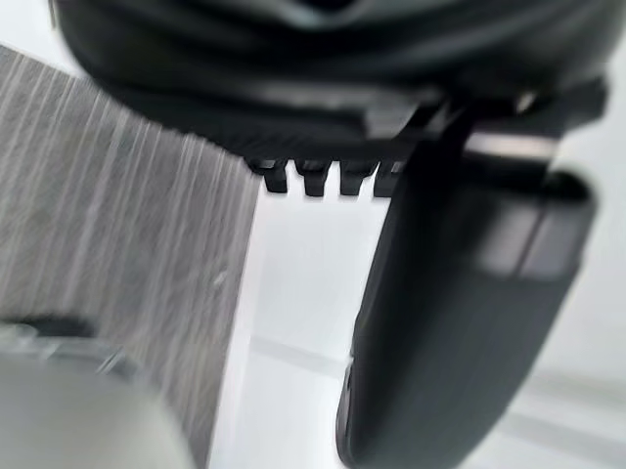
<question>Find the distance between pixel (x=326, y=19) and the camera. Use centimeters. A rough figure will do.</question>
<answer>4 centimeters</answer>
<question>How far does the camera sit from pixel (x=436, y=91) in centimeters? A rough figure will do.</question>
<answer>5 centimeters</answer>
<question>What's the depth of pixel (x=232, y=47) in this frame in centimeters? A rough figure will do.</question>
<answer>4 centimeters</answer>
<question>Tell me the distance from the viewpoint to pixel (x=504, y=356). Use centimeters. A rough figure will do.</question>
<answer>5 centimeters</answer>
<question>Between pixel (x=44, y=240) and pixel (x=200, y=143), which is further from where the shot was taken?</question>
<answer>pixel (x=200, y=143)</answer>
